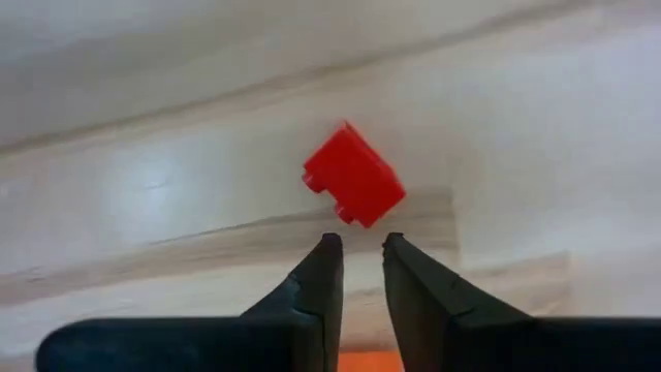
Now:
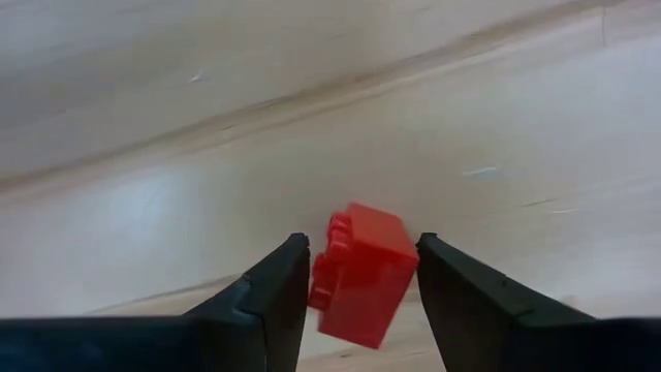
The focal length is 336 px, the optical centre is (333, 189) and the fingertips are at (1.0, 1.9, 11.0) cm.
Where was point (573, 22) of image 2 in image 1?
[574, 13]
